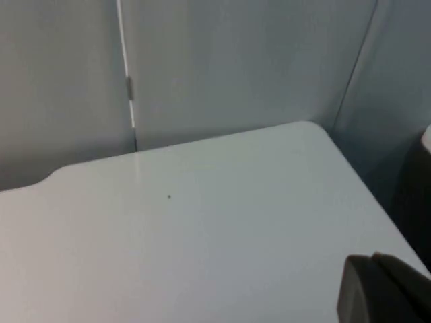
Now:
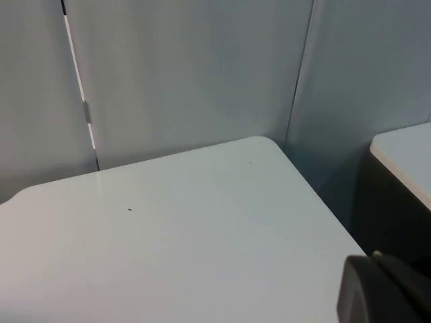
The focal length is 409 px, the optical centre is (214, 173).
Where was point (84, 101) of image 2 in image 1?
[128, 76]
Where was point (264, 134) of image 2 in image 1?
[312, 119]
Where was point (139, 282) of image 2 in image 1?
[181, 275]
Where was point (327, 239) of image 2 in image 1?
[382, 239]
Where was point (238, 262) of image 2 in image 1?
[285, 260]
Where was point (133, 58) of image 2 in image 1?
[182, 33]
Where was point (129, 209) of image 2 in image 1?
[169, 196]
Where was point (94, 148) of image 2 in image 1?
[133, 126]
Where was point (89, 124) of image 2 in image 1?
[130, 101]
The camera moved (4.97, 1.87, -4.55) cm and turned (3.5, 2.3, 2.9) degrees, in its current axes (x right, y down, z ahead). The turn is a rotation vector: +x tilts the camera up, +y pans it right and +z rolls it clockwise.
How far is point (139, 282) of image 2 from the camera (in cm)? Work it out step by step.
Match in image 1: (181, 275)
Lens distortion: small
Without the rotation = (181, 275) rotated by (-3.5, -2.3, -2.9) degrees = (170, 304)
Disparity in x = 170 − 139 = 31 px
Pixels from centre = 170 − 214 = -44 px
Depth = (focal length × move right − pixels from centre × move ahead) / disparity = (409 × 4.97 − (-44) × (-4.55)) / 31 = (2032.73 − 200.2) / 31 = 1832.53 / 31 = 59.1 cm
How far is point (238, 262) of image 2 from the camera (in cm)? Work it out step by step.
Match in image 1: (285, 260)
Lens distortion: small
Without the rotation = (285, 260) rotated by (-3.5, -2.3, -2.9) degrees = (274, 282)
Disparity in x = 274 − 238 = 36 px
Pixels from centre = 274 − 214 = 60 px
Depth = (focal length × move right − pixels from centre × move ahead) / disparity = (409 × 4.97 − 60 × (-4.55)) / 36 = (2032.73 − (-273)) / 36 = 2305.73 / 36 = 64.0 cm
